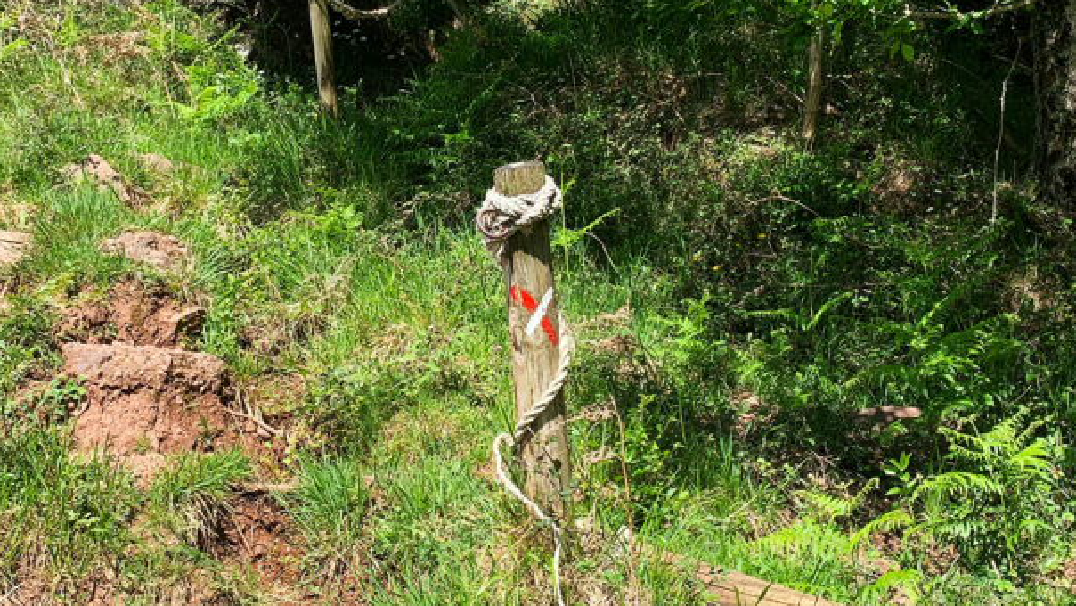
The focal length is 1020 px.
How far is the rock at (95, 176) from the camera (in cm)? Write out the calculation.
Edges: (63, 169), (135, 198)
Real span ≈ 42.6 cm
Span in the image = √((135 - 63)² + (198 - 169)²) = 78 px
Distance = focal length × real span / span in the image = 1020 × 42.6 / 78 = 557.1 cm
